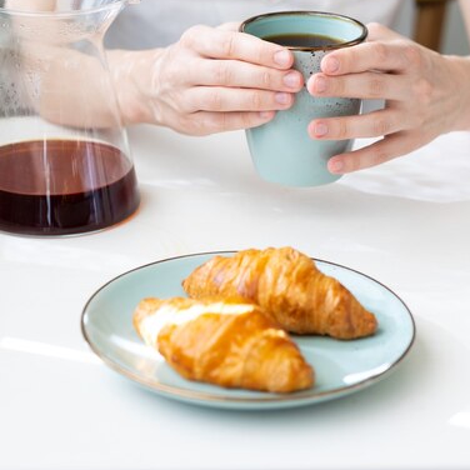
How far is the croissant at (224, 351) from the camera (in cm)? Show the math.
Endpoints: (139, 335), (302, 353)
Real size: about 8.4 cm
Size in the image = sqrt((302 - 139)^2 + (353 - 335)^2) = 164 px
Focal length: about 1580 px
Distance from the camera = focal length * real size / size in the image = 1580 * 8.4 / 164 = 80.9 cm
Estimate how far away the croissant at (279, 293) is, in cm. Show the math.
Endpoints: (195, 268), (376, 332)
Real size: about 10.4 cm
Size in the image = sqrt((376 - 195)^2 + (332 - 268)^2) = 192 px
Distance from the camera = focal length * real size / size in the image = 1580 * 10.4 / 192 = 85.6 cm
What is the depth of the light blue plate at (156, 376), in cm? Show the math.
Endpoints: (80, 321), (414, 340)
Real size: about 18.0 cm
Size in the image = sqrt((414 - 80)^2 + (340 - 321)^2) = 335 px
Distance from the camera = focal length * real size / size in the image = 1580 * 18.0 / 335 = 84.9 cm
